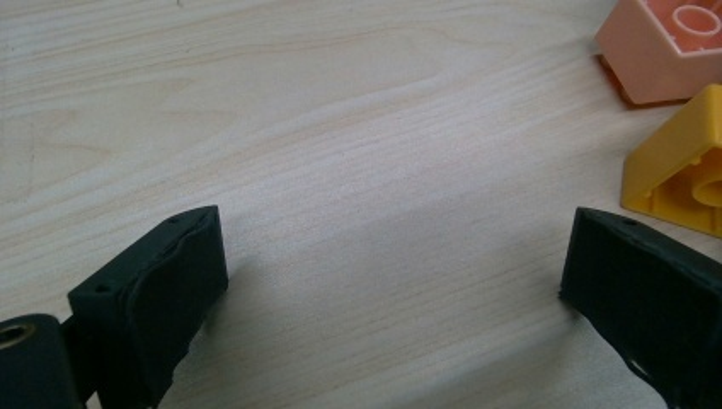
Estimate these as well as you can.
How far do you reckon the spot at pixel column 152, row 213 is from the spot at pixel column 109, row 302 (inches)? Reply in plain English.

Estimated: 2 in.

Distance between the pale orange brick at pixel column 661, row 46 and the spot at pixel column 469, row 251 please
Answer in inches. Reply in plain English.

It comes to 3 in.

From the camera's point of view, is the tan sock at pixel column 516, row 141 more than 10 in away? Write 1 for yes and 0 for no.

This photo doesn't show any tan sock.

